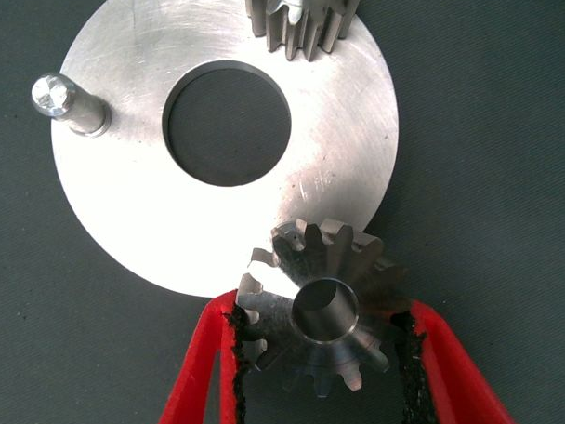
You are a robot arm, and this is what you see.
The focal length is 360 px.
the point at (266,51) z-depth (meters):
0.139
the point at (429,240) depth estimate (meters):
0.148
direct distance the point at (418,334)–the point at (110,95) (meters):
0.132
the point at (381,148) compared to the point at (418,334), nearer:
point at (418,334)
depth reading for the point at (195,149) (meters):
0.145
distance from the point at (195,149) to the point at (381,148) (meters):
0.073
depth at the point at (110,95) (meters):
0.136
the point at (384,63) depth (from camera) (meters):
0.141
